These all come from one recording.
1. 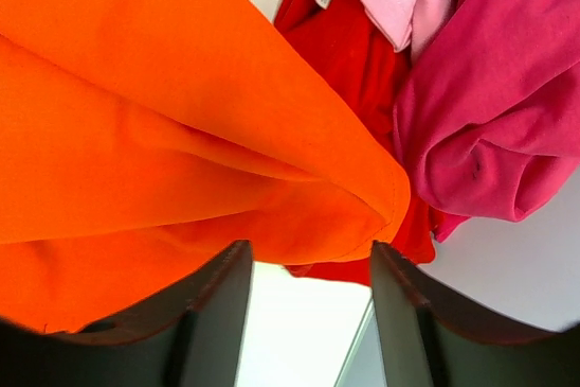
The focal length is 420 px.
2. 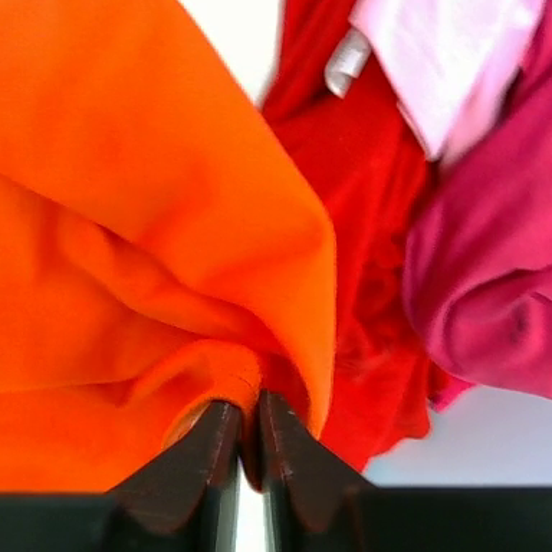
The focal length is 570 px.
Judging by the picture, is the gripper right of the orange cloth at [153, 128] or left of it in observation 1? right
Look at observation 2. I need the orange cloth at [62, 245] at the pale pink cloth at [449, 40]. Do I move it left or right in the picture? right
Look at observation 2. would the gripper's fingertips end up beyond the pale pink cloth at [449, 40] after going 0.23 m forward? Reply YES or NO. YES
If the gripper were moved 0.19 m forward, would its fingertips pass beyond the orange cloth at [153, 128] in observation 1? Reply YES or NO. YES
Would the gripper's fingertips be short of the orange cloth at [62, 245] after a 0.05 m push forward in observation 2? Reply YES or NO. YES
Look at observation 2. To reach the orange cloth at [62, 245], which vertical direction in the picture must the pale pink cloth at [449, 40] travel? down
